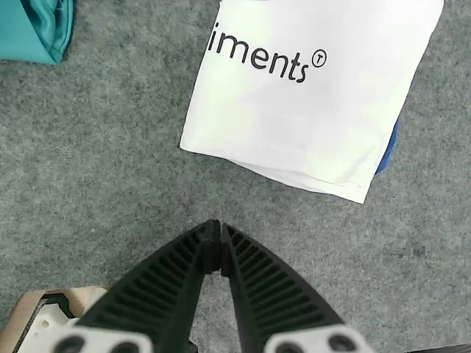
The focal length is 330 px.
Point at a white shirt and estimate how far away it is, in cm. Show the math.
Position in the image: (309, 96)
Endpoints: (207, 42), (402, 104)
Apparent size = √((402 - 207)² + (104 - 42)²) = 205 px
Actual size ≈ 13.9 cm
Depth = focal length × actual size / apparent size = 330 × 13.9 / 205 = 22.4 cm
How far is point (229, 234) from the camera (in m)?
0.13
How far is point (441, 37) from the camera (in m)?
0.28
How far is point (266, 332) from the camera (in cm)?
8.1
